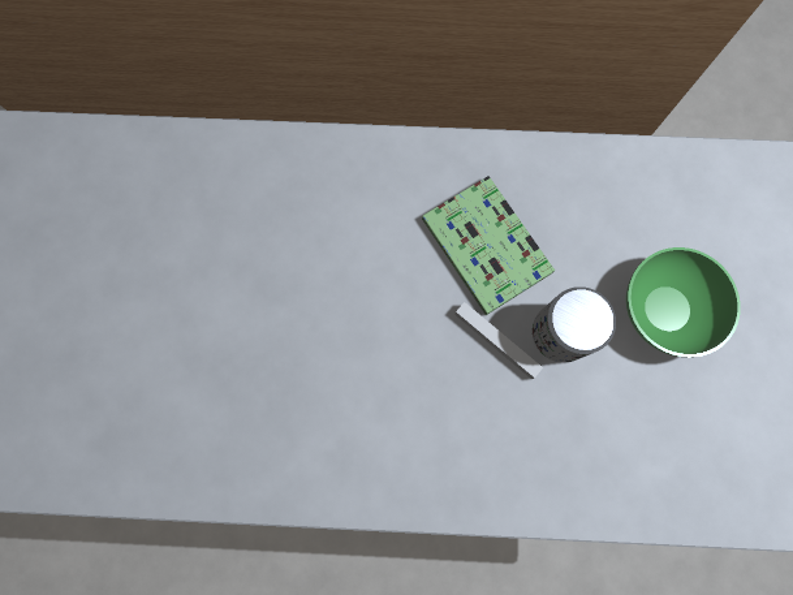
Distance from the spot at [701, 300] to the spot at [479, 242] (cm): 28.0
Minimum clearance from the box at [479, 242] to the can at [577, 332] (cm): 3.1
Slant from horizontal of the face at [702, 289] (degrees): 46
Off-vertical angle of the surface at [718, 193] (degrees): 90
